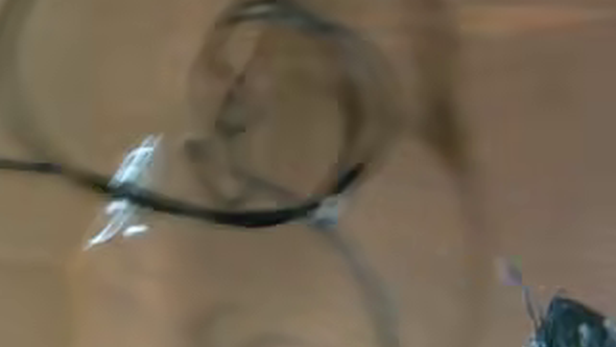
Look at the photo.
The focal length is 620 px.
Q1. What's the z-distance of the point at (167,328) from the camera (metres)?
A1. Approx. 0.624 metres.

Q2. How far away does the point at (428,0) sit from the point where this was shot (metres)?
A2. Approx. 0.356 metres.

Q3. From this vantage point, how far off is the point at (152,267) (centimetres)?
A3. Approx. 68.7 centimetres.

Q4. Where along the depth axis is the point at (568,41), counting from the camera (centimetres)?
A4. Approx. 27.9 centimetres.

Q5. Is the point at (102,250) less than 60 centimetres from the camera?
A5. No.

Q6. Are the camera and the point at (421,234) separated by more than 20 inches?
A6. No.

